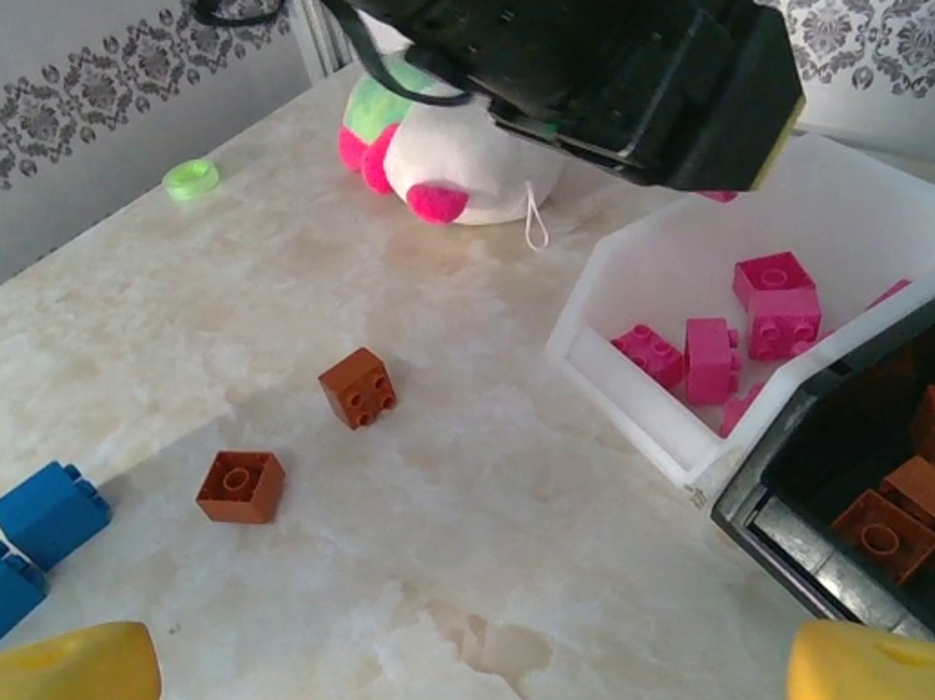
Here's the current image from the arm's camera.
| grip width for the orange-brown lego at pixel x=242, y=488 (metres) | 0.039 |
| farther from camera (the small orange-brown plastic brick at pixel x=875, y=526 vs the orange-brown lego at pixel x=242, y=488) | orange-brown lego |
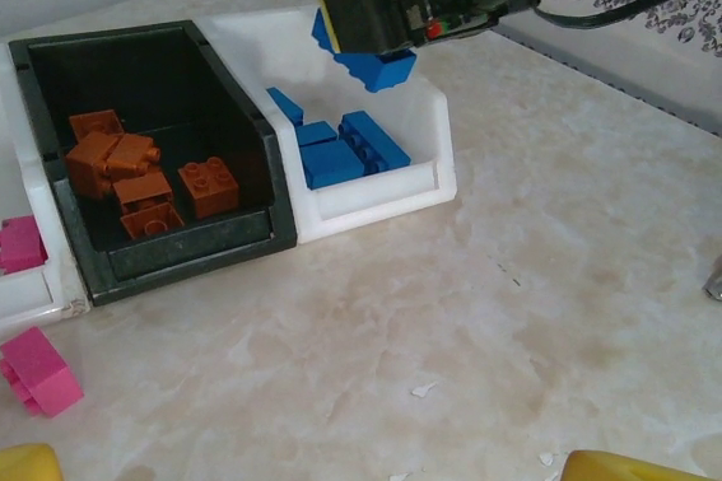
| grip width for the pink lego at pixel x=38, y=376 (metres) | 0.026 |
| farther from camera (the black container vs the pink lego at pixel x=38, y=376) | black container |
